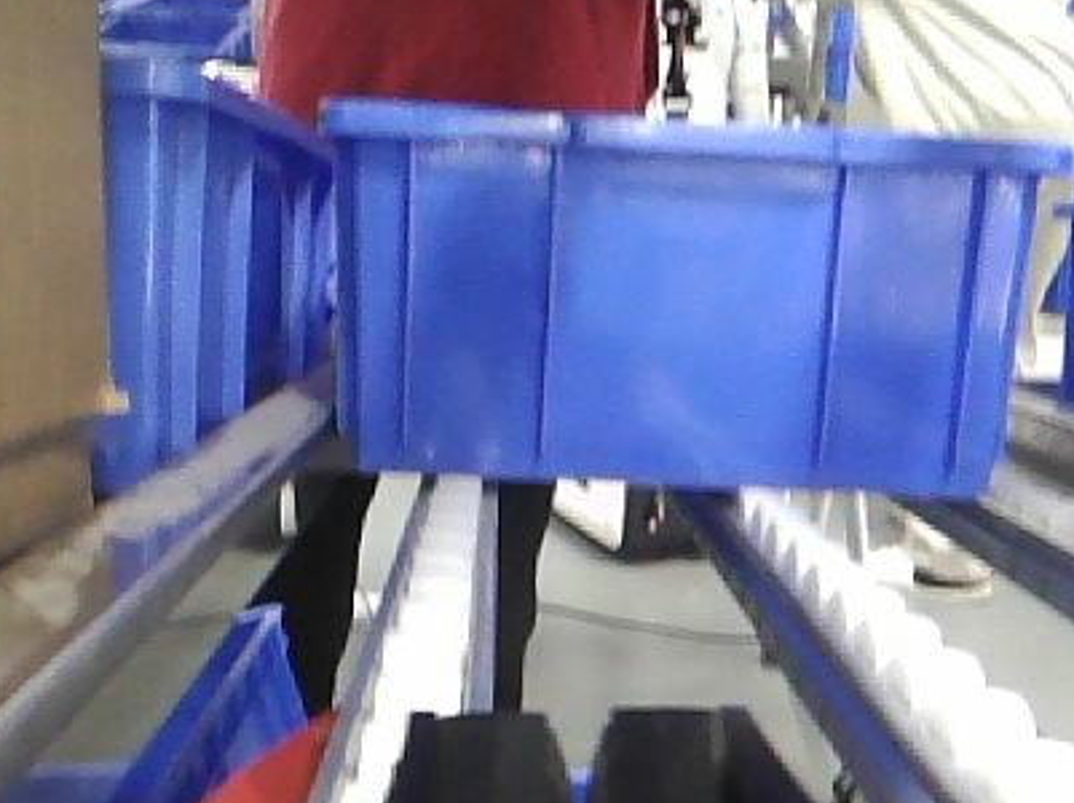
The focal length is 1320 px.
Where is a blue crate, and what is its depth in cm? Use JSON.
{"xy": [593, 295], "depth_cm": 63.3}
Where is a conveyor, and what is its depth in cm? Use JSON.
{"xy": [861, 659], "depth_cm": 43.1}
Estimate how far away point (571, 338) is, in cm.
63.7
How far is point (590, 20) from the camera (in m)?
1.03
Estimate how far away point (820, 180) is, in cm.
62.5
